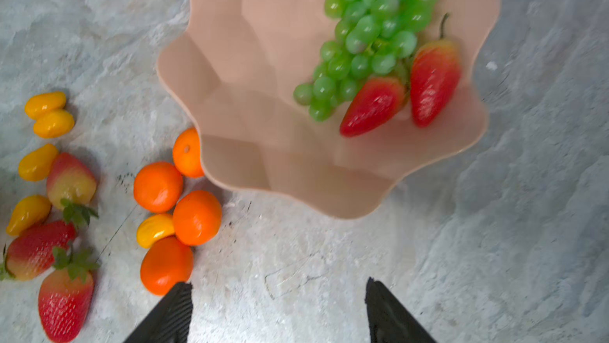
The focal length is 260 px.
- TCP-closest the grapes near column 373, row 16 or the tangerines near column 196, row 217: The tangerines.
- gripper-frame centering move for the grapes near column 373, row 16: 7.5 centimetres right; 8.0 centimetres up.
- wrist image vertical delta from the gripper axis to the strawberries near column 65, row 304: 12.3 centimetres down.
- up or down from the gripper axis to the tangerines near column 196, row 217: Down.
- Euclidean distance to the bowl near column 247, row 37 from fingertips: 22.4 centimetres.
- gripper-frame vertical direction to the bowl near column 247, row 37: Up.
